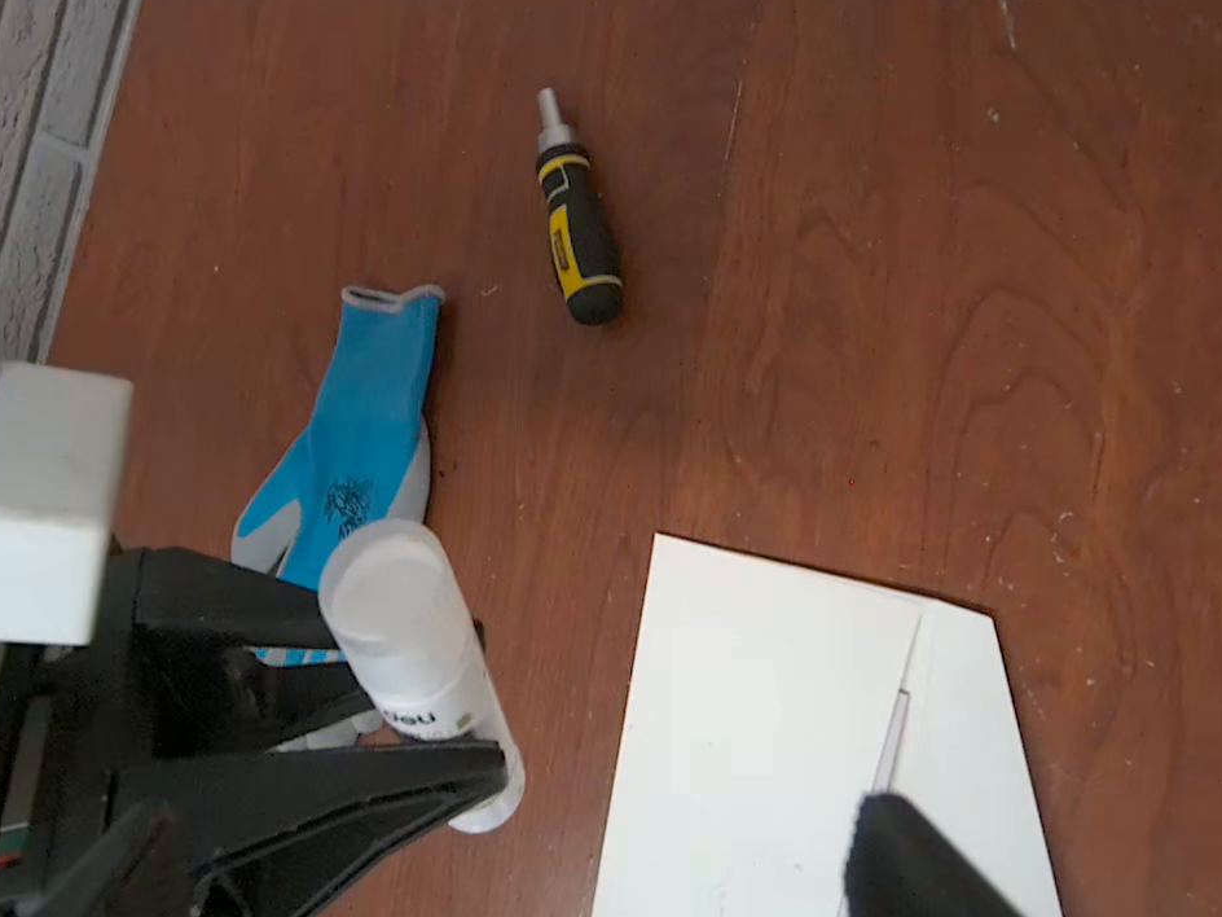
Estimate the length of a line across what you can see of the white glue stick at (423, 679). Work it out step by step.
Actual size ≈ 2.3 cm
Endpoints: (374, 704), (480, 651)
Apparent size = √((480 − 374)² + (704 − 651)²) = 119 px
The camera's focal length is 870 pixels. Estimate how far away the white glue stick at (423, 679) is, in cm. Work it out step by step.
Depth = focal length × actual size / apparent size = 870 × 2.3 / 119 = 16.8 cm
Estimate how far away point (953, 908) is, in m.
0.075
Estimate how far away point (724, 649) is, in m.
0.345
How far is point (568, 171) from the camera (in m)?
0.408
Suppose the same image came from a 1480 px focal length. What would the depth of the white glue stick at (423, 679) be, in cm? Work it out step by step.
Depth = focal length × actual size / apparent size = 1480 × 2.3 / 119 = 28.6 cm
